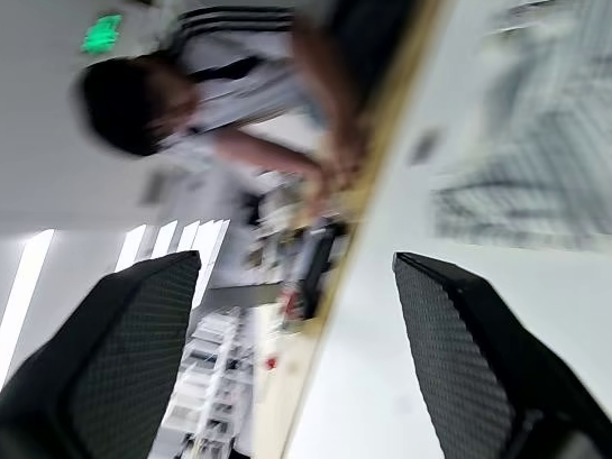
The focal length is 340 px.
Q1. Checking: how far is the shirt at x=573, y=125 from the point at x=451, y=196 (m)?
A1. 0.110 metres

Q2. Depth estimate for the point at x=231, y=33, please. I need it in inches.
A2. 32.0 inches

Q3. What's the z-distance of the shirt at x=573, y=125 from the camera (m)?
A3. 0.205 metres

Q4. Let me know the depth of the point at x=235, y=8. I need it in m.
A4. 0.789 metres

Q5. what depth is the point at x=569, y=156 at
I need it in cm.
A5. 20.0 centimetres

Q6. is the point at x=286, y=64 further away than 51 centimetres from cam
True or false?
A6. true

